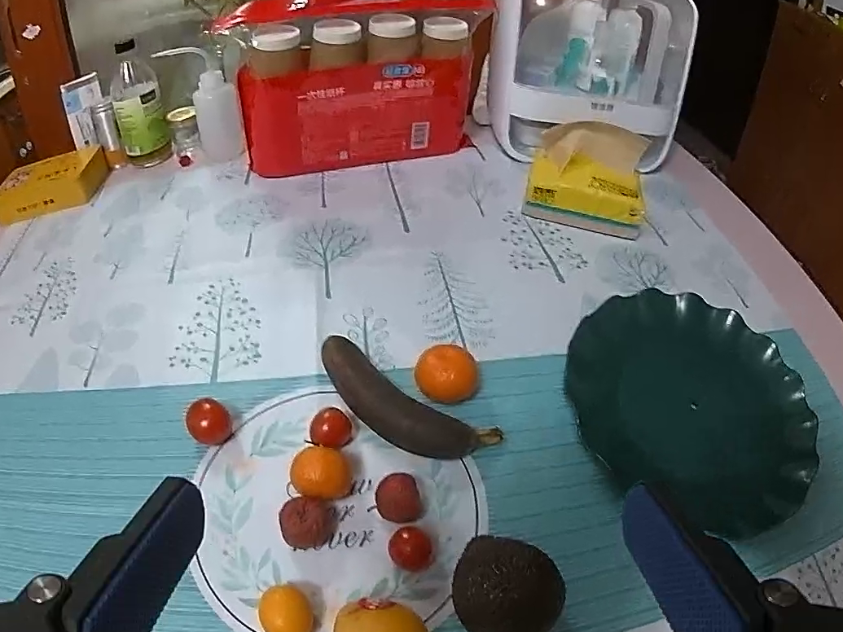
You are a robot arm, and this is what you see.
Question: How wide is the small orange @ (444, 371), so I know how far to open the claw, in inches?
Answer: Around 1.8 in, I'd say.

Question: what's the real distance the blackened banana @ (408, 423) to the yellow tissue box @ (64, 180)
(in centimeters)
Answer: Around 60.0 cm, point to point.

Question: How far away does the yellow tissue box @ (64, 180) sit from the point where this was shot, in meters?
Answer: Approximately 0.556 m.

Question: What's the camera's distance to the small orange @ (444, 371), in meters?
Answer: That's 0.356 m.

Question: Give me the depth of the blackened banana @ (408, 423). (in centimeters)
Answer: Depth: 32.9 cm.

